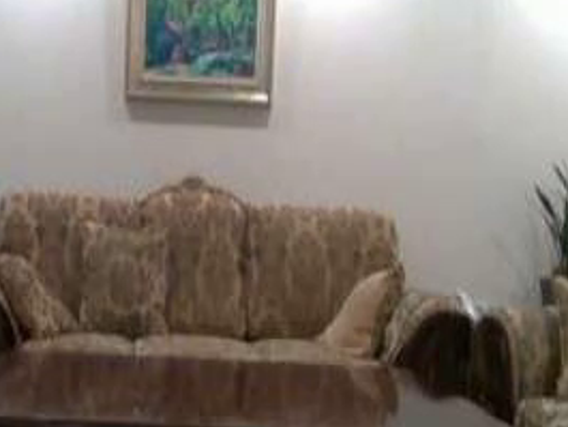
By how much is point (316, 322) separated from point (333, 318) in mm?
107

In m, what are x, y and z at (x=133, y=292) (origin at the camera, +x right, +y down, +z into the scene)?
(-0.693, 0.272, 3.146)

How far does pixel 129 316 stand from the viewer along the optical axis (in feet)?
10.232

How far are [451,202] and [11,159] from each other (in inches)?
91.46

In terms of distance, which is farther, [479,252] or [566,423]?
[479,252]

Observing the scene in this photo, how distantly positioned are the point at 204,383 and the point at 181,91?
1.781m

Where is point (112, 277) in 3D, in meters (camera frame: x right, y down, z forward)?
(-0.792, 0.219, 3.131)

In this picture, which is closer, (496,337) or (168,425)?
(168,425)

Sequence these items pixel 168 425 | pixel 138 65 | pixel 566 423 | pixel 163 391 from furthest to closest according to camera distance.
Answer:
pixel 138 65 > pixel 566 423 > pixel 163 391 > pixel 168 425

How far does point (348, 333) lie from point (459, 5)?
1.538 metres

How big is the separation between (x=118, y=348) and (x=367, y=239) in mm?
1326

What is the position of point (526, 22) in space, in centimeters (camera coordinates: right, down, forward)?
(120.4, -72.6, 393.7)

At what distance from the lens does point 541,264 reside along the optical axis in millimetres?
3967

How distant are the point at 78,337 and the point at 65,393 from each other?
1045 mm

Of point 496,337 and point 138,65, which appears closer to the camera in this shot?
point 496,337

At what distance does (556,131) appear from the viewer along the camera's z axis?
156.21 inches

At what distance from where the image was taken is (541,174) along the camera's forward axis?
3962 mm

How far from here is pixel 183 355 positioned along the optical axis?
8.600 ft

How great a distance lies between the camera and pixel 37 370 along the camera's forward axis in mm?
2119

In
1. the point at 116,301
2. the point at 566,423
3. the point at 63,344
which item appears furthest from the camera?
the point at 116,301

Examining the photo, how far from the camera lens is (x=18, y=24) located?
3505 mm

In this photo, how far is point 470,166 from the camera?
3.907 m

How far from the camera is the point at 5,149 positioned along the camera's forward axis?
349.2 cm
